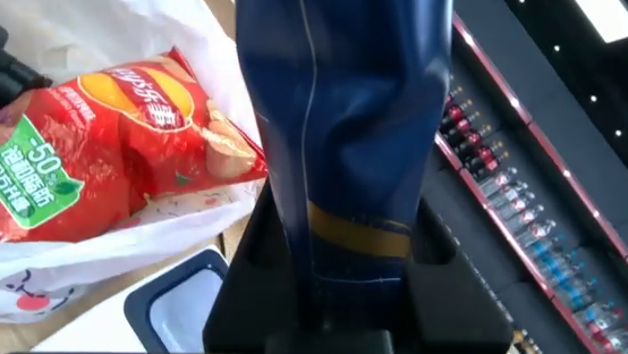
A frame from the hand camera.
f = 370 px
Question: Need the farther of the blue pouch seen at column 345, row 112 and pixel column 520, row 39 from the camera.
Answer: pixel column 520, row 39

Question: Has pixel column 67, row 210 got more than 100 millimetres of space between it and the camera?
Answer: yep

Question: What's the straight distance from the blue pouch seen at column 345, row 112 over to pixel column 67, row 210, in mm?
Answer: 224 millimetres

Question: Which one's nearer, pixel column 221, row 326 or pixel column 83, row 109?
Answer: pixel column 221, row 326

